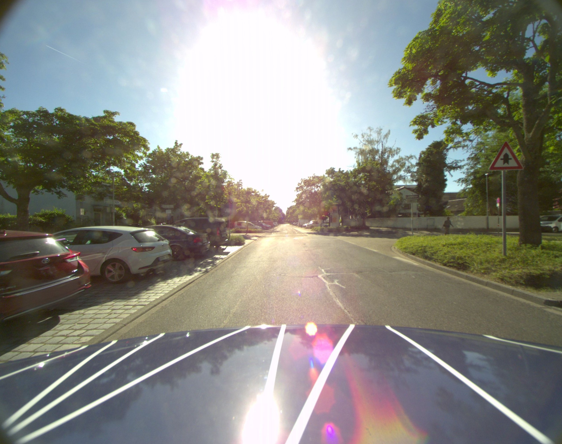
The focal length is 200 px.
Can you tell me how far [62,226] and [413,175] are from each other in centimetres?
4265

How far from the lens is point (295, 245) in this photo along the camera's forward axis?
1324cm

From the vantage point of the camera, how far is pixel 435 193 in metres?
27.2

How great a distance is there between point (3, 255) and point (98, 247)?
96.8 inches

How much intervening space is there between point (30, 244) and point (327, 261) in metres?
7.62

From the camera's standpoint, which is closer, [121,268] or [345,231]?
[121,268]

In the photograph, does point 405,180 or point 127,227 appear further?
point 405,180

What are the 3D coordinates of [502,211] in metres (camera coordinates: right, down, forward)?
(34.96, -1.64, 31.41)

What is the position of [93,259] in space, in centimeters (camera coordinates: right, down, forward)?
(-464, 92, 508)

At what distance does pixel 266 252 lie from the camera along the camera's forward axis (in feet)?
36.1

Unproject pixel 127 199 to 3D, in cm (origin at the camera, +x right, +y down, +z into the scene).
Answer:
(-1597, -235, 2133)

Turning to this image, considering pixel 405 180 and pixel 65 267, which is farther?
pixel 405 180

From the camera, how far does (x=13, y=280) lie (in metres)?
2.77

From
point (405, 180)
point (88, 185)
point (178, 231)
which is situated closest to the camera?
point (178, 231)

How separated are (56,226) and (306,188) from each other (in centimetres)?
2532

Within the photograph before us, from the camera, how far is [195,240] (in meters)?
8.29

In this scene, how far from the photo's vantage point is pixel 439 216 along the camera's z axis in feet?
89.5

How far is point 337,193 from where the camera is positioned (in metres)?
31.0

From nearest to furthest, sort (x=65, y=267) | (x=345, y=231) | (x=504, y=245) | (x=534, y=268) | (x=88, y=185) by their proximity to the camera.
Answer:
(x=65, y=267)
(x=534, y=268)
(x=504, y=245)
(x=88, y=185)
(x=345, y=231)

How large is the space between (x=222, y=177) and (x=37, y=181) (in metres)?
9.03

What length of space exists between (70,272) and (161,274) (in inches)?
129

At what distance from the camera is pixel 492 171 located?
5.04m

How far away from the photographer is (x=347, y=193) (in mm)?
24692
